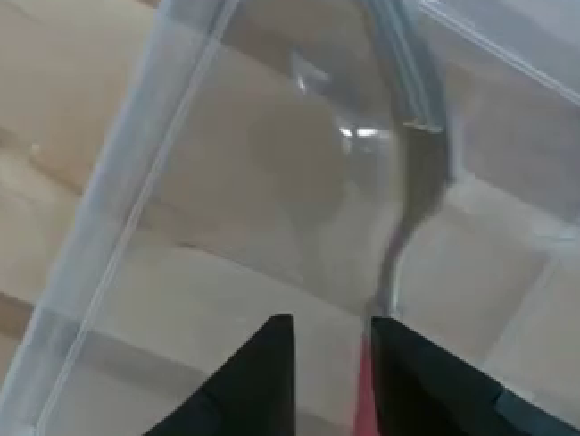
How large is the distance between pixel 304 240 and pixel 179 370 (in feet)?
0.182

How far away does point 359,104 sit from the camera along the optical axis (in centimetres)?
15.7

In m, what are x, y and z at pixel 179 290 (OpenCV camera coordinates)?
(-0.032, 0.021, 0.167)

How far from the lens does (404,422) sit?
0.279ft

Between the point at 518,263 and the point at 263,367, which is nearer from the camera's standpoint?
the point at 263,367

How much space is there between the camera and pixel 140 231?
160 mm

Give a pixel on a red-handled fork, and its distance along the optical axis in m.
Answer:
(391, 256), 0.170 m

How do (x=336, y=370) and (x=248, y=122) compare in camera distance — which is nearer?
(x=248, y=122)

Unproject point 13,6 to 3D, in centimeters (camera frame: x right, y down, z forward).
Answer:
(-6.7, -5.1, 14.1)

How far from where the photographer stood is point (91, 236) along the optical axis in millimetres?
160

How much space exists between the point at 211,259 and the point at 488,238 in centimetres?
8.2

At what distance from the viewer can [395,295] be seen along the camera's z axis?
0.572 ft

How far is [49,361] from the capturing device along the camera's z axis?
0.555ft

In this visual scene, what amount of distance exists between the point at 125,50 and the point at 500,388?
118 mm

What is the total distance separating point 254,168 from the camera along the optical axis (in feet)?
0.521

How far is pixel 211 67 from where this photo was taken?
150mm

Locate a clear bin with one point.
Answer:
[238, 129]

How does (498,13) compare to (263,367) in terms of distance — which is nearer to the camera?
(263,367)
